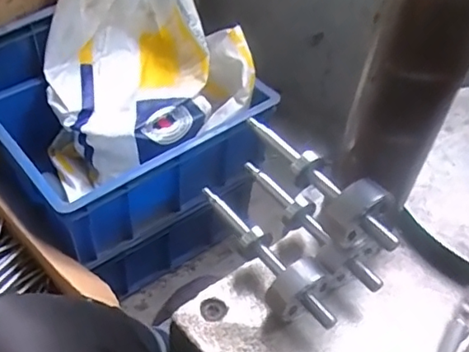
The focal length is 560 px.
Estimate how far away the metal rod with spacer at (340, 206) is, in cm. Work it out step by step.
Opposite edges: (249, 122), (392, 198)
True size ≈ 12.7 cm
Apparent size = √((392 − 249)² + (198 − 122)²) = 162 px
Distance from the camera = focal length × true size ÷ apparent size = 560 × 12.7 ÷ 162 = 43.9 cm
